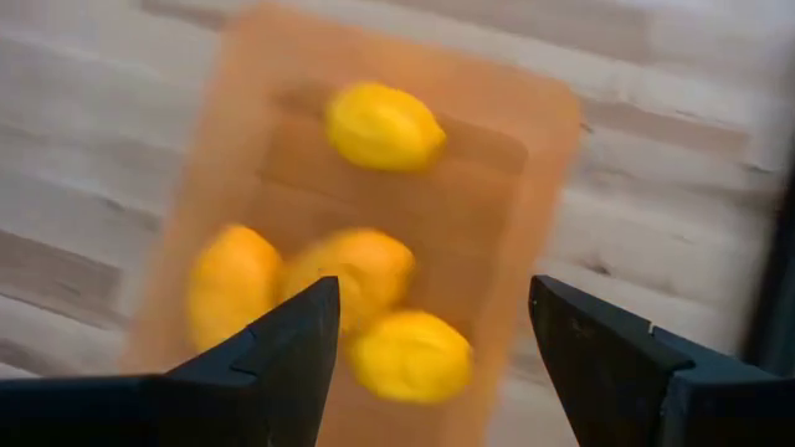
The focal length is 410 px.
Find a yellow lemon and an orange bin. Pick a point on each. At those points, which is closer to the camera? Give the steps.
Yellow lemon: at (385, 130), depth: about 22.0 cm
Orange bin: at (467, 210), depth: about 25.9 cm
Depths: 22.0 < 25.9
Closer to the camera: yellow lemon
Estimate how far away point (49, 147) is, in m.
0.286
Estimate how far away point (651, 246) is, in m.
0.249
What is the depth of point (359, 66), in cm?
26.9
